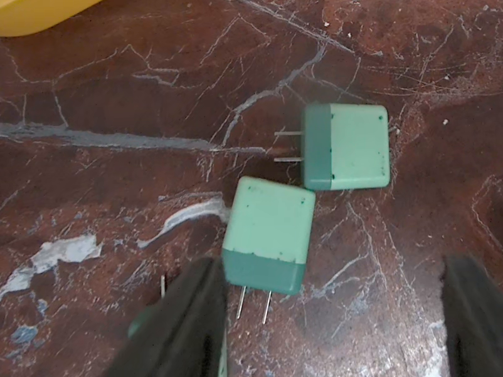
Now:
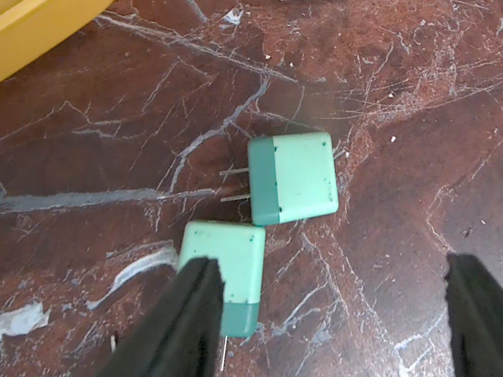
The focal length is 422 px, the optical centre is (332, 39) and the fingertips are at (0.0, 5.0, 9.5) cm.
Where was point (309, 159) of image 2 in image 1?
[364, 131]
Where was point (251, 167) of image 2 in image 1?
[305, 131]
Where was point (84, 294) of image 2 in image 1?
[135, 232]
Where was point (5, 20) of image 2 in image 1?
out of view
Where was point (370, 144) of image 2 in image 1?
[421, 124]
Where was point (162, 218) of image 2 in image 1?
[213, 169]
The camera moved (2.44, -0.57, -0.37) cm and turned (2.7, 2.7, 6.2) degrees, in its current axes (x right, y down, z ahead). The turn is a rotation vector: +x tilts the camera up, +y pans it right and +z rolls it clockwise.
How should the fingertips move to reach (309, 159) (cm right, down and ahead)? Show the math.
In image 1: (364, 131)
Lens distortion: small
Corrected for the turn = (364, 131) rotated by (-2.7, -2.7, -6.2) degrees = (355, 149)
Disparity in x = 355 - 309 = 46 px
Pixels from centre = 355 - 332 = 23 px
Depth = (focal length · move right - pixels from centre · move ahead) / disparity = (422 · 2.44 - 23 · (-0.37)) / 46 = (1029.68 - (-8.51)) / 46 = 1038.19 / 46 = 22.6 cm
Right of the camera ≈ -1.2 cm
Down from the camera ≈ 6.0 cm
Offset = (right, down, depth) - fingertips = (-1.2, 6.0, 22.6) - (0.0, 5.0, 9.5) = (-1.2, 1.0, 13.1) cm
Would the fingertips close on that exact spot? no
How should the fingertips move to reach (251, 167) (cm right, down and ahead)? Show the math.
In image 1: (305, 131)
Lens distortion: small
Corrected for the turn = (305, 131) rotated by (-2.7, -2.7, -6.2) degrees = (296, 156)
Disparity in x = 296 - 251 = 45 px
Pixels from centre = 296 - 332 = -36 px
Depth = (focal length · move right - pixels from centre · move ahead) / disparity = (422 · 2.44 - (-36) · (-0.37)) / 45 = (1029.68 - 13.32) / 45 = 1016.36 / 45 = 22.6 cm
Right of the camera ≈ -4.4 cm
Down from the camera ≈ 6.5 cm
Offset = (right, down, depth) - fingertips = (-4.4, 6.5, 22.6) - (0.0, 5.0, 9.5) = (-4.4, 1.5, 13.1) cm
Would the fingertips close on that exact spot? no
